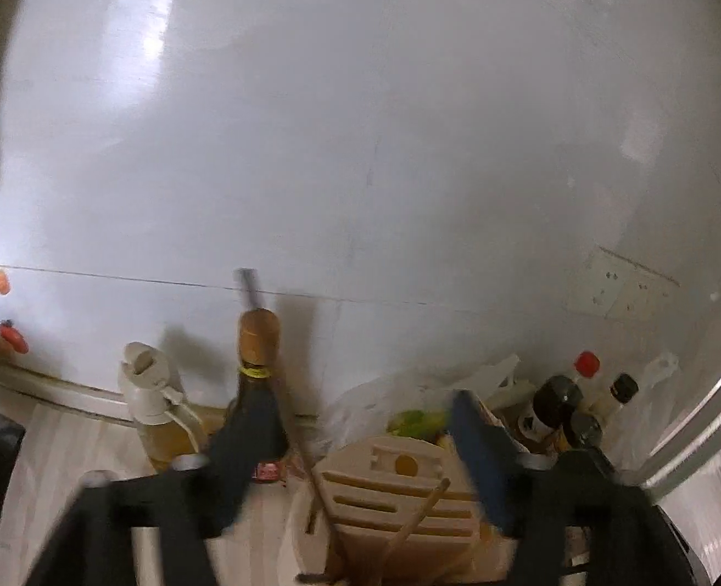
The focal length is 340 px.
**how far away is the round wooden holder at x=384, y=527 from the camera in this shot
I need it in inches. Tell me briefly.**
Close to 6.7 inches.

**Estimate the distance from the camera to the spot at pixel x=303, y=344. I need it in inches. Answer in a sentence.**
That's 12.6 inches.

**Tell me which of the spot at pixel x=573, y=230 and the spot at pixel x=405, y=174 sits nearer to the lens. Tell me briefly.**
The spot at pixel x=405, y=174, by the look of it.

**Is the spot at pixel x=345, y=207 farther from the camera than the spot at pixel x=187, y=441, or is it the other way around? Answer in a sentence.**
My answer is the spot at pixel x=187, y=441.

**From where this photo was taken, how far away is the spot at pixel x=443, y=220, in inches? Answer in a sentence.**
It's 10.3 inches away.

